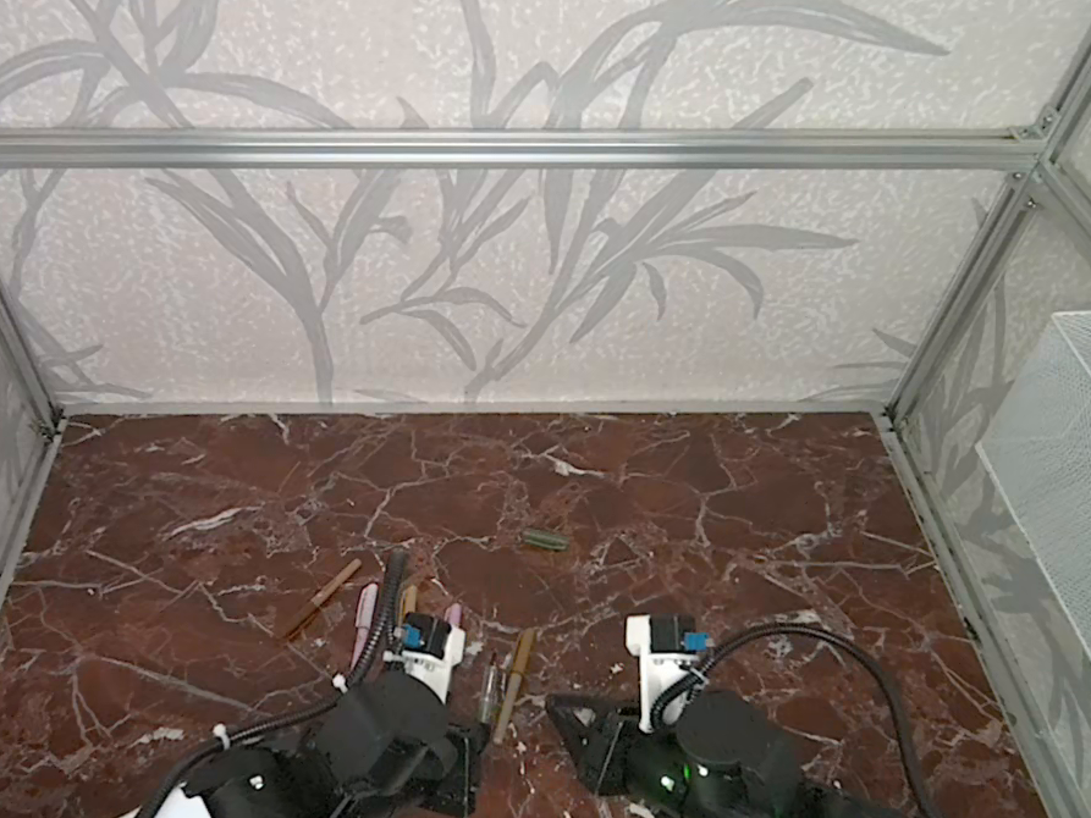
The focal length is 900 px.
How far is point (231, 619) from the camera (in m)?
1.025
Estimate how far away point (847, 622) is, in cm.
103.0
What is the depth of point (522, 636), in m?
1.006
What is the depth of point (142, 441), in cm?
121.1
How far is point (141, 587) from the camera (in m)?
1.061
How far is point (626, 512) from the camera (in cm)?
113.5
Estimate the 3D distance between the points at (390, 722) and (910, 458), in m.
0.998
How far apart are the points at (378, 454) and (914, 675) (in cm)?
68.4
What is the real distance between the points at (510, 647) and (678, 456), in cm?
37.7
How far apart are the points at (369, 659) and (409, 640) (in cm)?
10.4
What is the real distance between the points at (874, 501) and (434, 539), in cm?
56.5
